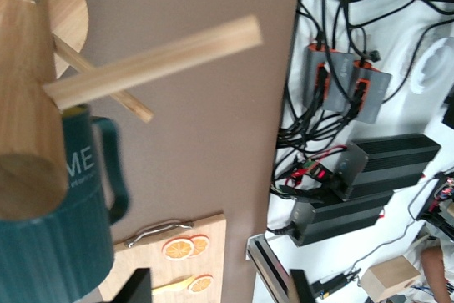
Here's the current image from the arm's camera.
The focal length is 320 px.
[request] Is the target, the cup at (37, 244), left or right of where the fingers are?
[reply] left
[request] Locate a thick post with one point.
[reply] (16, 134)
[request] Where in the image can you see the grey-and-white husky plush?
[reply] No grey-and-white husky plush in view, so I can't say.
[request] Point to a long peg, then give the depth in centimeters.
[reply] (153, 61), 11 cm
